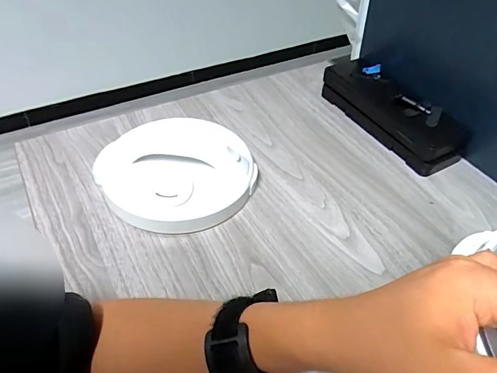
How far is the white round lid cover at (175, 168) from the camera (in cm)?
53.6
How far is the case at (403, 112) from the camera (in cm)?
64.6
